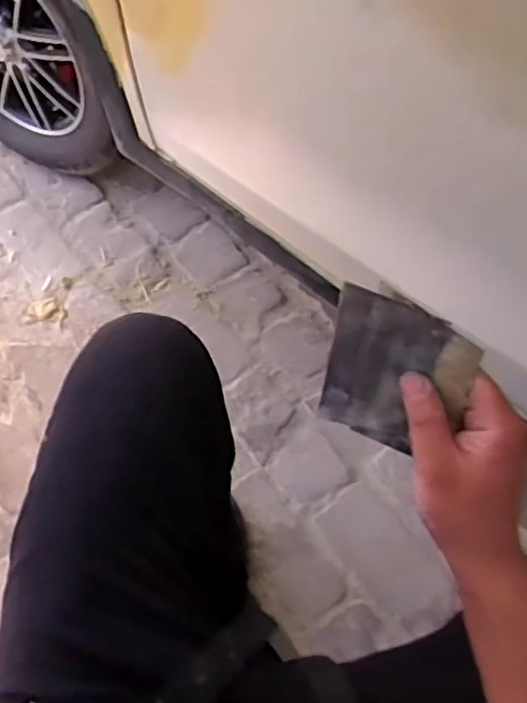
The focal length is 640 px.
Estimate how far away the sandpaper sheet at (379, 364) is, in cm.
45.3
